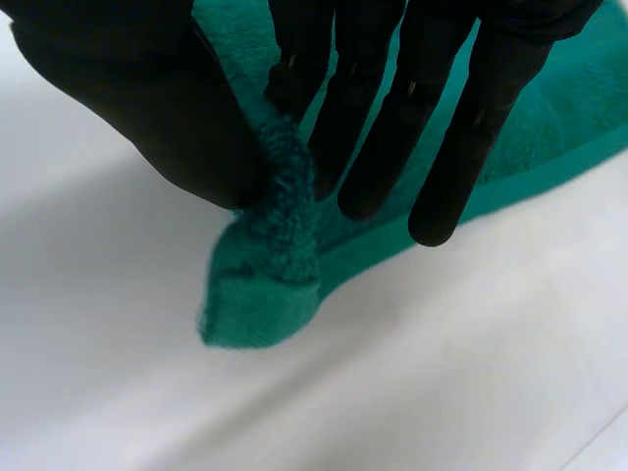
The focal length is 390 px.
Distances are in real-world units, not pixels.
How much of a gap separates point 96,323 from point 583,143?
0.296 metres

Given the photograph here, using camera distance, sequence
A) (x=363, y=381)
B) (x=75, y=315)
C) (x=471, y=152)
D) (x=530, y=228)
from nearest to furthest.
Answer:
1. (x=471, y=152)
2. (x=75, y=315)
3. (x=363, y=381)
4. (x=530, y=228)

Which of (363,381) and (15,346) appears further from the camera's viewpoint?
(363,381)

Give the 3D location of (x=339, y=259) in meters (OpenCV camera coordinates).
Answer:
(0.013, 0.013, 0.180)

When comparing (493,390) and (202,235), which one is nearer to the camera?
(202,235)

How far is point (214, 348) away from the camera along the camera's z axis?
0.159m

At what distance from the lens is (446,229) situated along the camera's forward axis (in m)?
0.125

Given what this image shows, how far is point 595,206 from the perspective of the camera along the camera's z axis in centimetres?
24.4

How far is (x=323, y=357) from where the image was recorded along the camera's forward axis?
17.2 cm

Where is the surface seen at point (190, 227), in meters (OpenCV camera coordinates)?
(-0.051, -0.002, 0.165)

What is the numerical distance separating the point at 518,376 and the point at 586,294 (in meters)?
0.072

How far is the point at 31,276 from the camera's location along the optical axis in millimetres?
144

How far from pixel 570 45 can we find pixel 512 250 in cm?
16.1

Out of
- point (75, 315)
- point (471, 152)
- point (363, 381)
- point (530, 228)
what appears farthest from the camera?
point (530, 228)

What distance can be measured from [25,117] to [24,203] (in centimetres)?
3.5

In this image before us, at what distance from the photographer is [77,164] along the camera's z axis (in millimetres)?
155

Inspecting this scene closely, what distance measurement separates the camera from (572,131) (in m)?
0.250

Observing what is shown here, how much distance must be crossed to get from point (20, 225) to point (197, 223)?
0.066 m

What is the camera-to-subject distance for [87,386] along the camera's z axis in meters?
0.144

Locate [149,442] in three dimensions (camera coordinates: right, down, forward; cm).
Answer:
(-6.1, 8.0, 14.6)

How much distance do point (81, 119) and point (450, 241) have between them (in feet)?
0.600

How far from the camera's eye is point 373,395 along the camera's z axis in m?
0.177

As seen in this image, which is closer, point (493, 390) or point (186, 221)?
point (186, 221)
